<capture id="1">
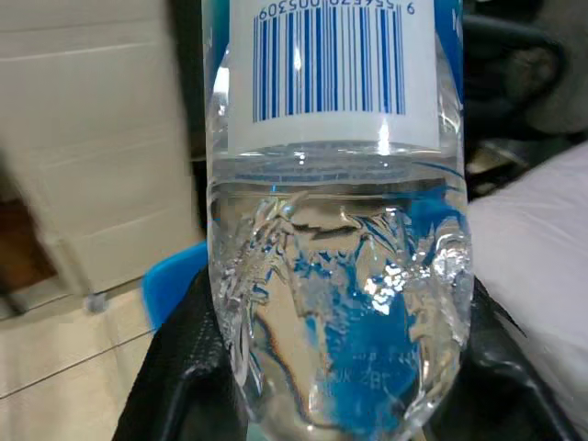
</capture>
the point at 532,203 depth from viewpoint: 48 centimeters.
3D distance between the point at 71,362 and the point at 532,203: 92 centimeters.
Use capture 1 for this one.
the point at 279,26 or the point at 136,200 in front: The point at 279,26.
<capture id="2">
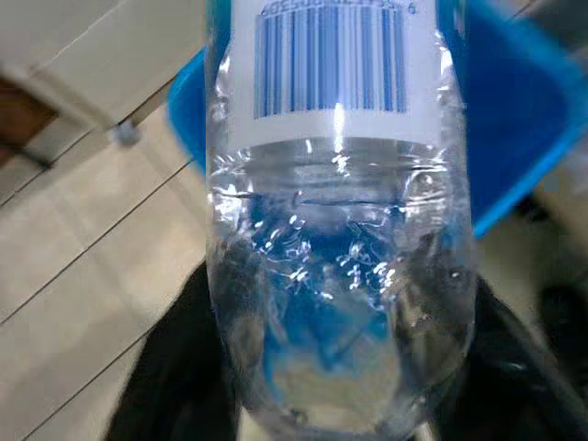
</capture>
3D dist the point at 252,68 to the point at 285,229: 3 centimeters.
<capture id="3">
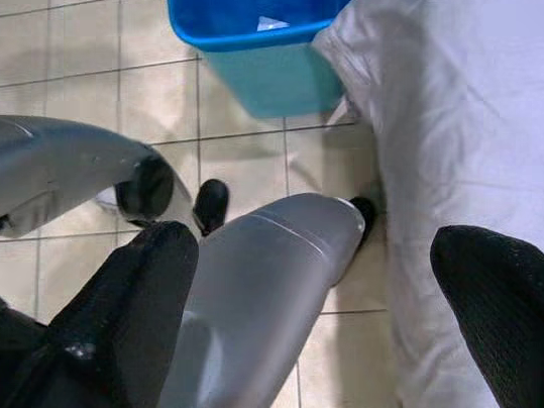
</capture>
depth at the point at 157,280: 8 centimeters.
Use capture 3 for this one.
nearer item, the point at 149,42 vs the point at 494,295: The point at 494,295.
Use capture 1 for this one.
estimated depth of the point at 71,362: 81 centimeters.
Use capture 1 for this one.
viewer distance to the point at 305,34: 6 centimeters.
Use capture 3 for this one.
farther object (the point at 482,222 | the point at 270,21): The point at 270,21.
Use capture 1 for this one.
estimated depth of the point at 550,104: 81 centimeters.
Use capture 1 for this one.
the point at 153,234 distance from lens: 87 centimeters.
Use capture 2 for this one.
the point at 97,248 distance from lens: 68 centimeters.
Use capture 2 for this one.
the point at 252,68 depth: 6 centimeters.
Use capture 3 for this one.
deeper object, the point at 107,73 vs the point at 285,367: The point at 107,73.
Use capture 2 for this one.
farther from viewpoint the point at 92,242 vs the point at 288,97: The point at 92,242.
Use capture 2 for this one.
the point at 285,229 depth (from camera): 6 centimeters.
